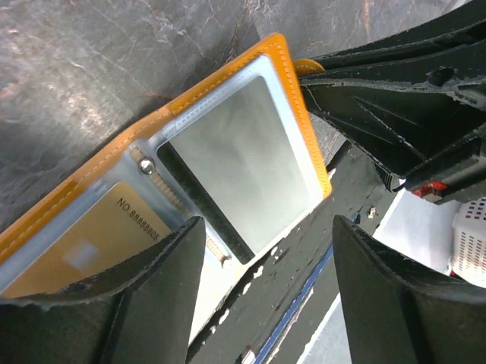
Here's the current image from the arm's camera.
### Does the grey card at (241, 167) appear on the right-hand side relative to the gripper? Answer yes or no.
No

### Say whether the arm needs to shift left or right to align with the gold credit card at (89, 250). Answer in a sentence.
To center on the gold credit card at (89, 250), the arm must translate left.

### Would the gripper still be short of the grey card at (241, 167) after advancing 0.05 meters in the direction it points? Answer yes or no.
No

